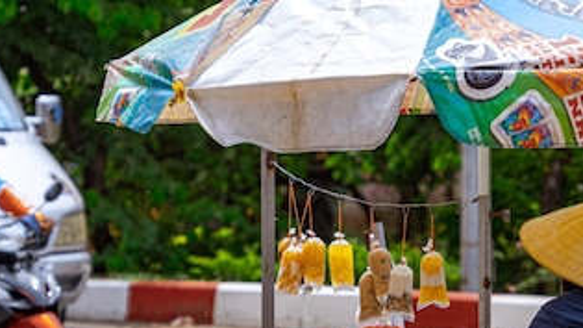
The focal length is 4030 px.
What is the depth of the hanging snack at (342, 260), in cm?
1144.1
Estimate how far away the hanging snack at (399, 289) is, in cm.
1107.4
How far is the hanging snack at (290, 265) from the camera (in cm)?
1140.5
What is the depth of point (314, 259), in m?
11.353
